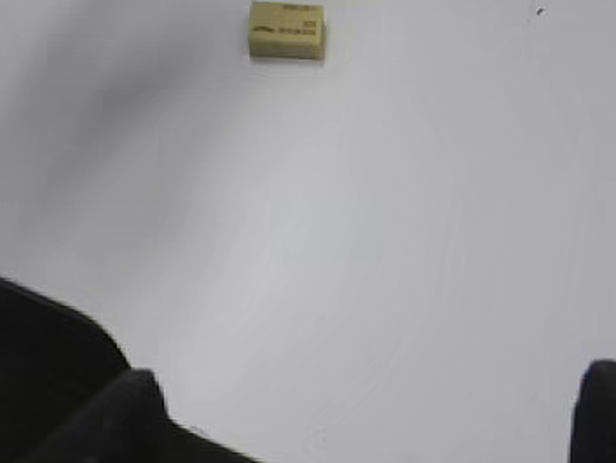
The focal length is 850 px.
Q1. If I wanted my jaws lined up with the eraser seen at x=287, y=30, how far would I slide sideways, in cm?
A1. Left by 3.3 cm

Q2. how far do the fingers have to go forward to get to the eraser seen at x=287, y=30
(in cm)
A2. About 27.4 cm

